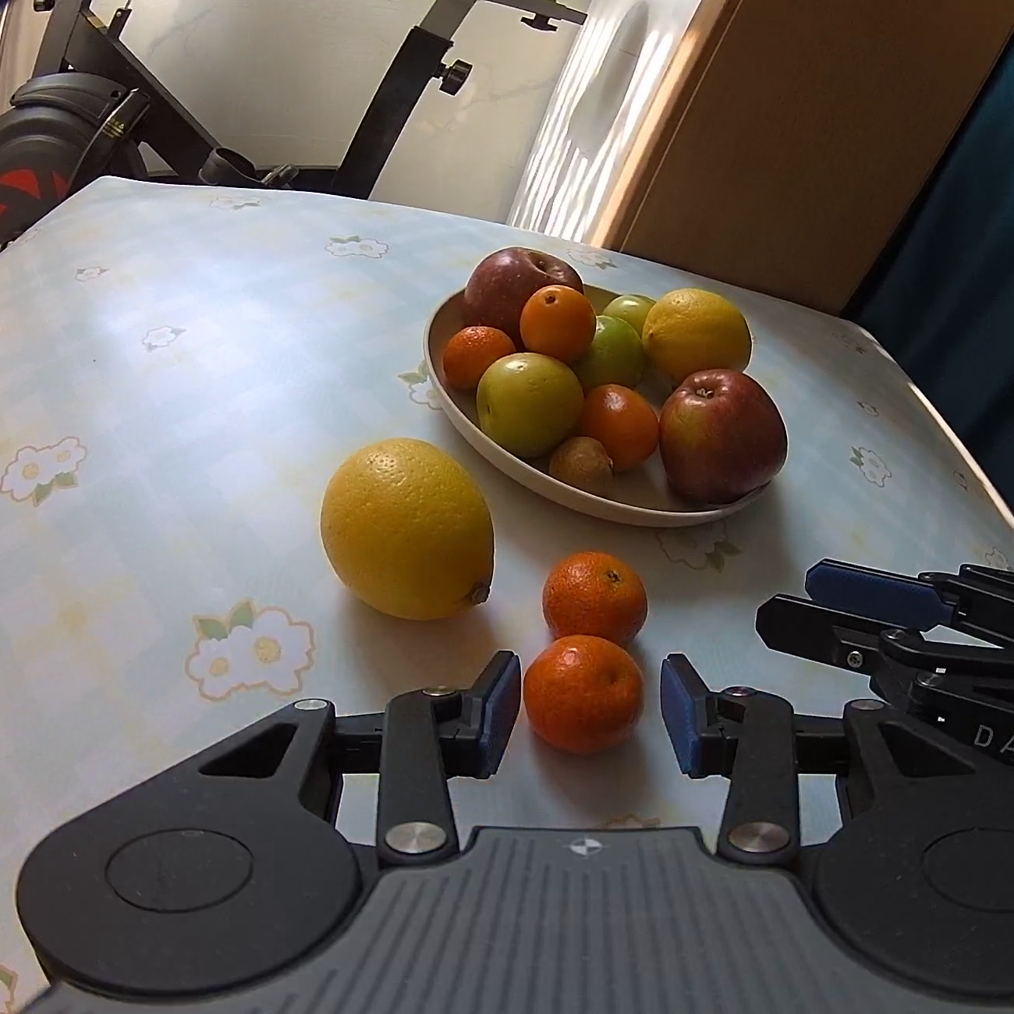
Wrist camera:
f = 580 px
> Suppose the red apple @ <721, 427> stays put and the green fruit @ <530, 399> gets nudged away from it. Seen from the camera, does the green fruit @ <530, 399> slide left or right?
left
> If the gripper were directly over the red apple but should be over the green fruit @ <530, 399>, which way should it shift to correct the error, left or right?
left
